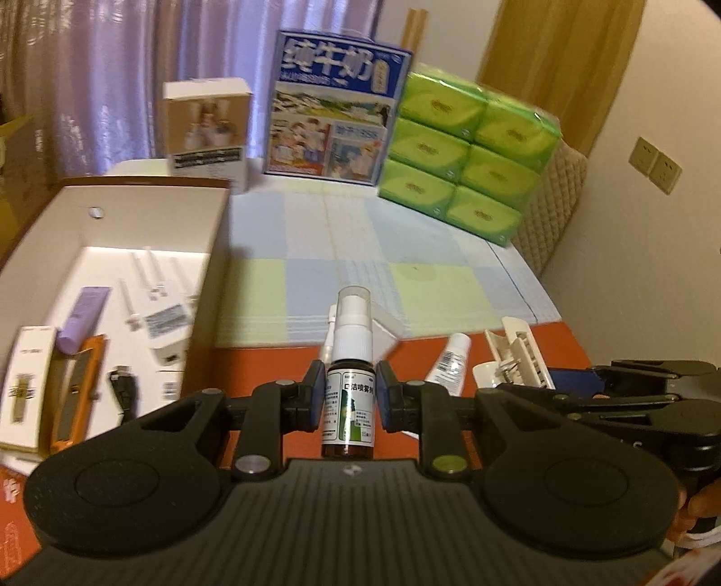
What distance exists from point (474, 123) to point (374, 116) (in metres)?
0.177

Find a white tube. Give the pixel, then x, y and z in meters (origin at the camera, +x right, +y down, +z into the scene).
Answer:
[451,365], at (0.111, 0.091, 0.362)

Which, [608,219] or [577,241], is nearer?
[608,219]

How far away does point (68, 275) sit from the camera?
0.335m

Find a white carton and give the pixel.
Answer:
(27,388)

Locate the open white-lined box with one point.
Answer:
[135, 217]

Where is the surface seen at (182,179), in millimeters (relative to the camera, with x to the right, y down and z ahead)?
(-201, -125, 346)

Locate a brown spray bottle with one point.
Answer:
(349, 388)

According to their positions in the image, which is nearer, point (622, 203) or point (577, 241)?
point (622, 203)

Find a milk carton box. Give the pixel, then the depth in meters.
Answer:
(334,113), 0.532 meters

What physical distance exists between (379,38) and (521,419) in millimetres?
1424

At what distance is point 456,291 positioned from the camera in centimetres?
48.1

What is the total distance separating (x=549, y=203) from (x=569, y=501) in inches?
38.27

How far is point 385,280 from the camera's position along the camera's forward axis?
0.467 metres

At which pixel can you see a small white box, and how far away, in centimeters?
(207, 131), 43.2 centimeters

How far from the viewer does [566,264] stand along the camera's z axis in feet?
3.085

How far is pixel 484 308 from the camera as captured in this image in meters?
0.469

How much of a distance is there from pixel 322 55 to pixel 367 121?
0.146 m

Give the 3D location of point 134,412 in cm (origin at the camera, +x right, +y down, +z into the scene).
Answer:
(-20.7, 12.0, 25.2)

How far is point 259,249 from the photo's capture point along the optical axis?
0.460 m

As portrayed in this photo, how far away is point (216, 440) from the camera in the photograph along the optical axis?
79 mm

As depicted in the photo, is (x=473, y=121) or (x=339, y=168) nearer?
(x=473, y=121)

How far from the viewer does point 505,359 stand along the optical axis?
212 millimetres
